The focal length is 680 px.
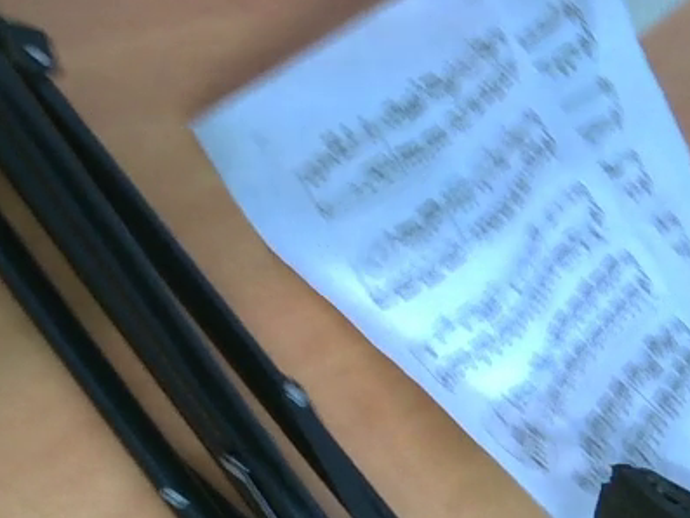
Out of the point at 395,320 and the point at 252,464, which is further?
the point at 395,320

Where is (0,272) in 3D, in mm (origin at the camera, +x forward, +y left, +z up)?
(221, 117, -4)

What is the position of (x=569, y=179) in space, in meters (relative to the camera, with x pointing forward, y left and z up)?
(0.374, -0.118, 0.042)

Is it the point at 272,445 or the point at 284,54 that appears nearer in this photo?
the point at 272,445

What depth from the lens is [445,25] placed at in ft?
1.071

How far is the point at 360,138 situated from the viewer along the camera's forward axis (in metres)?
0.295

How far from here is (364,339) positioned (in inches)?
11.67

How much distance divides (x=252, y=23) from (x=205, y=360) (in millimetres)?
178

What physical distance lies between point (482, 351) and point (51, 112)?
20.9 centimetres

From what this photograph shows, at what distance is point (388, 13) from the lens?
30.2cm

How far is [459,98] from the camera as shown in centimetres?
32.3

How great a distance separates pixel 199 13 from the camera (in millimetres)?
297

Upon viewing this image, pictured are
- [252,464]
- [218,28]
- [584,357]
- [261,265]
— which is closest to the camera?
[252,464]

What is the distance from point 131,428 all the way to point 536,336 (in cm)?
19.9

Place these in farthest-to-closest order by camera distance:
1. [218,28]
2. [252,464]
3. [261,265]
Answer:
[218,28] > [261,265] > [252,464]

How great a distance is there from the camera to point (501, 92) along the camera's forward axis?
13.74 inches

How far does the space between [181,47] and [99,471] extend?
177 mm

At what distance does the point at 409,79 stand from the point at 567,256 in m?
0.130

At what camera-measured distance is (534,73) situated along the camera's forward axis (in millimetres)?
375

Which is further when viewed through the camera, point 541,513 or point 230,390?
point 541,513

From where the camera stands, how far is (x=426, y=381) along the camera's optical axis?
0.987 feet

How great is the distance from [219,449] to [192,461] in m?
0.049

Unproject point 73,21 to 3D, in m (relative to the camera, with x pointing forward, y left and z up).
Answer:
(0.266, 0.110, 0.096)
